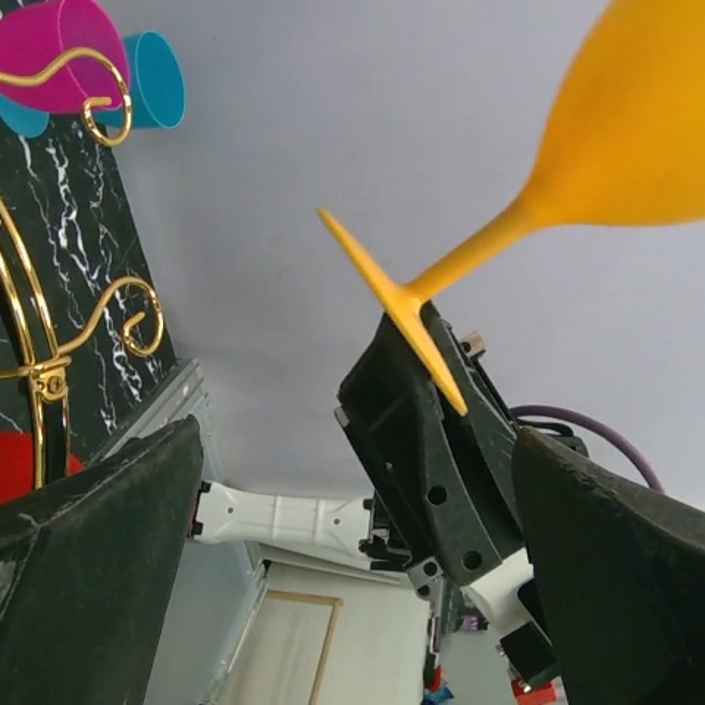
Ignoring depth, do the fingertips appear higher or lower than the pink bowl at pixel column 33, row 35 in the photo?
lower
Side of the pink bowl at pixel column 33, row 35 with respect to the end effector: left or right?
left
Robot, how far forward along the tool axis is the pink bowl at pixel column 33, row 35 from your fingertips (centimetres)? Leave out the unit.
37
